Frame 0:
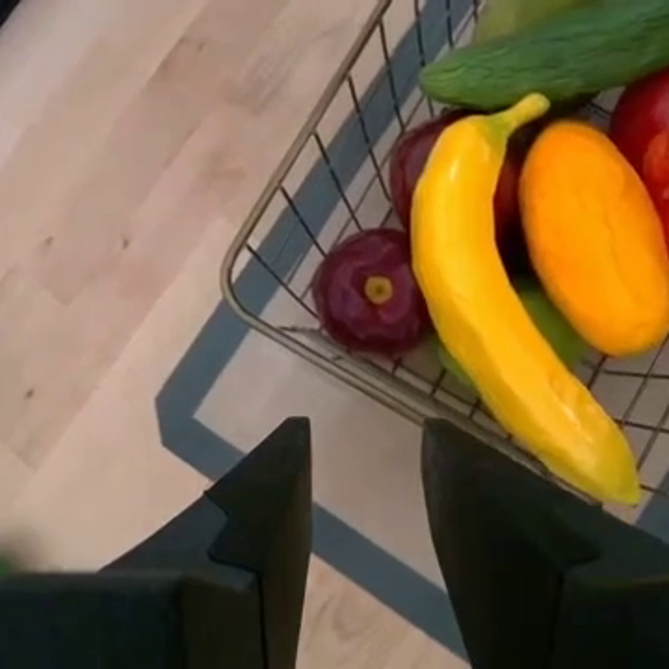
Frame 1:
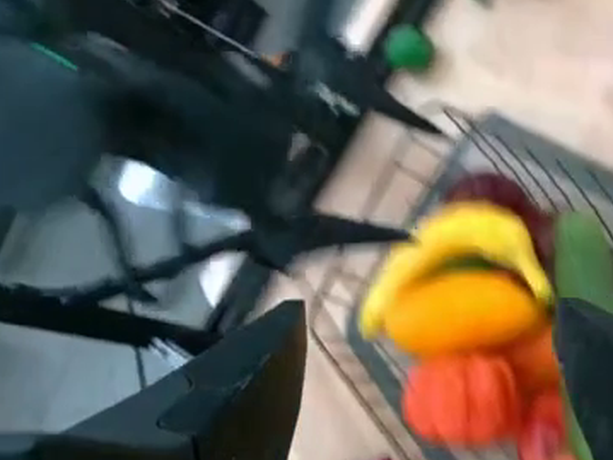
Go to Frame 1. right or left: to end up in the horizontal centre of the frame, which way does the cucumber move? Left.
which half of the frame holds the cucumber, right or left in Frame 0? Right.
